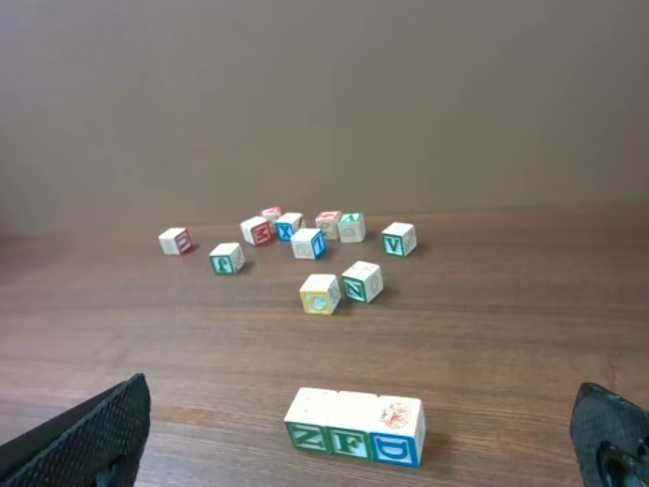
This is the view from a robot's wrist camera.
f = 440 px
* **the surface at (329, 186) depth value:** 0.660 m.
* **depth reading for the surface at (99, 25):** 0.656 m.
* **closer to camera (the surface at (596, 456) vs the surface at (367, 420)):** The surface at (596, 456).
